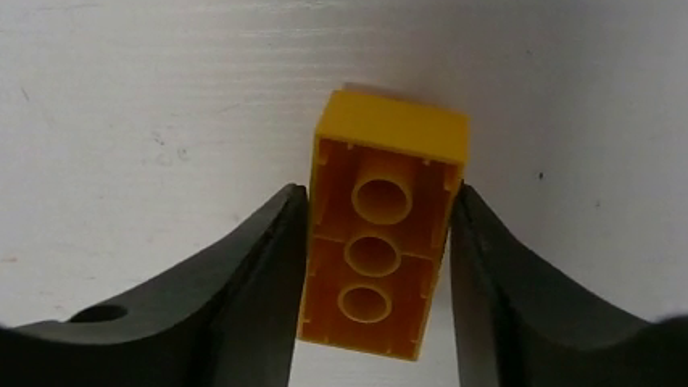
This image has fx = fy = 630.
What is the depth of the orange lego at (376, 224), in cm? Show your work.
Real size ≈ 3.0 cm
Opposite edges: (310, 211), (445, 239)
Size in the image = sqrt((445 - 310)^2 + (239 - 211)^2) = 138 px
Distance = focal length * real size / size in the image = 630 * 3.0 / 138 = 13.7 cm
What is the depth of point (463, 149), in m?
0.13
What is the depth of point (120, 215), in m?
0.18
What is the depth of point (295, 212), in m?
0.13
